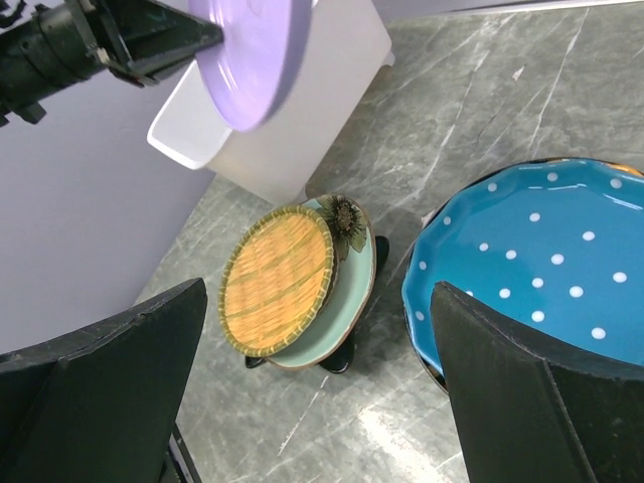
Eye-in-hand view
the depth at the point at (153, 64) in m? Return JSON.
=> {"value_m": 0.340}
the depth at the point at (81, 441) in m? Return JSON.
=> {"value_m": 0.077}
the depth at the point at (204, 53) in m? Return JSON.
=> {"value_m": 0.352}
the depth at the point at (264, 333) in m? Return JSON.
=> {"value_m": 0.429}
the depth at the point at (262, 32) in m? Return JSON.
=> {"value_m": 0.288}
the depth at the point at (214, 301) in m? Return JSON.
=> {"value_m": 0.630}
distance camera the point at (194, 185)
Use m. Return JSON.
=> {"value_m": 0.819}
